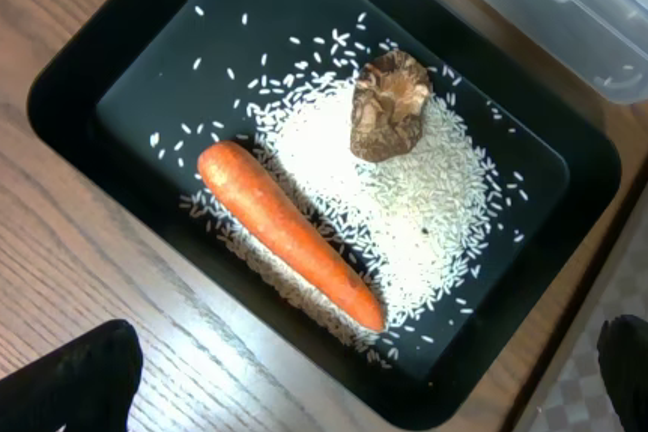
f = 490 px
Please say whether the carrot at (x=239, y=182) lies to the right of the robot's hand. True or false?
false

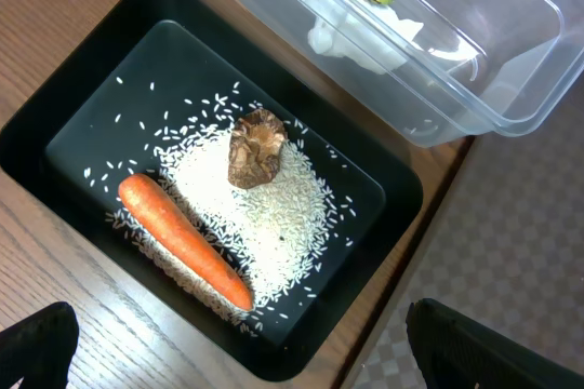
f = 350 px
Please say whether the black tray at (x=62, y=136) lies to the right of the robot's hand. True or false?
false

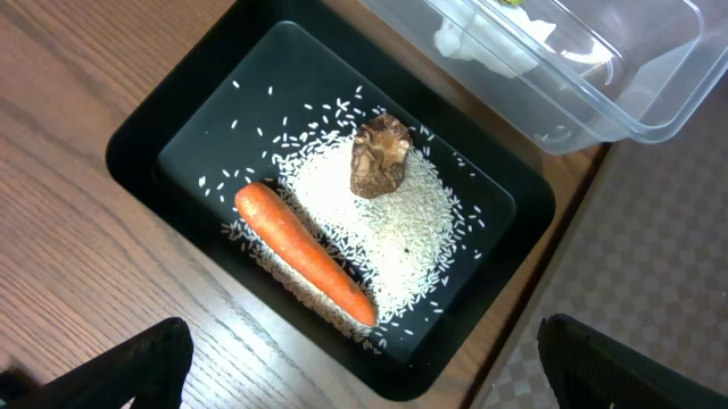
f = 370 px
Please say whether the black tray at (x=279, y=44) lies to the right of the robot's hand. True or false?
false

